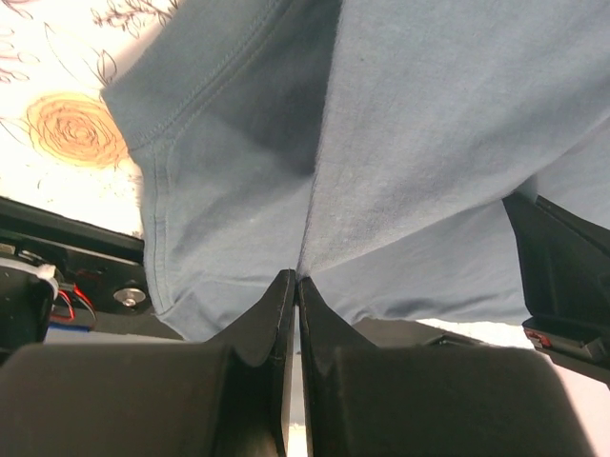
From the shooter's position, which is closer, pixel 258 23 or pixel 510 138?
pixel 258 23

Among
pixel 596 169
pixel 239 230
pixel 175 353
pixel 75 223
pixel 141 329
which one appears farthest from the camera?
pixel 141 329

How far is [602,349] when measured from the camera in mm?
194

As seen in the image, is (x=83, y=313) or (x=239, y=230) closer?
(x=239, y=230)

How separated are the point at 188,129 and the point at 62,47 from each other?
0.053 meters

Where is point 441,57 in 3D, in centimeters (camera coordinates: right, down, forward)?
(6.1, -7.4, 15.6)

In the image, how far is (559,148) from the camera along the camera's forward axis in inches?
8.74

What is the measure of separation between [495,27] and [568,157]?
0.429 ft

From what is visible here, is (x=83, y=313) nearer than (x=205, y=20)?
No

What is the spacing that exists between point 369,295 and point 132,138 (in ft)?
0.820

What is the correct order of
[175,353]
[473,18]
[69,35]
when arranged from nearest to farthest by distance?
[175,353] < [69,35] < [473,18]

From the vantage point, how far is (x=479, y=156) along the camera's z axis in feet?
0.696

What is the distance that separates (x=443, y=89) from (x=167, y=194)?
142mm

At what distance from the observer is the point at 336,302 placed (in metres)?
0.342

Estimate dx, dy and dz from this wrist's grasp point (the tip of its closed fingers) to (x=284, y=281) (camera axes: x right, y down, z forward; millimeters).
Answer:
(-3, -1, -24)

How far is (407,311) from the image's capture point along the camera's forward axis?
392 millimetres

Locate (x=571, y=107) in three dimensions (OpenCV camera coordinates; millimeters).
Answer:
(147, -67, 198)

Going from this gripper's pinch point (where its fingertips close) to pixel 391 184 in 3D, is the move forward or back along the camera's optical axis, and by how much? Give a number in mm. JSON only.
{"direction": "forward", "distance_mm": 31}

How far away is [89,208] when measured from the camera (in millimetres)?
191

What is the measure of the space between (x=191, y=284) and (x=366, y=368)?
25.0cm

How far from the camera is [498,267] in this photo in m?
0.354

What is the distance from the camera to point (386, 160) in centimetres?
17.5

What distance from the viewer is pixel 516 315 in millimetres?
483

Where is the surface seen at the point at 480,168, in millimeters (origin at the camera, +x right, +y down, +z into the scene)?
(107, -38, 217)

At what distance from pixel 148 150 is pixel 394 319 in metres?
0.314

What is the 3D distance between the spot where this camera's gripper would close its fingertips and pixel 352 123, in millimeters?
68

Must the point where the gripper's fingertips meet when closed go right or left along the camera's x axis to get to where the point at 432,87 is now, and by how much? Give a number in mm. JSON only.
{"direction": "right", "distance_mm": 62}
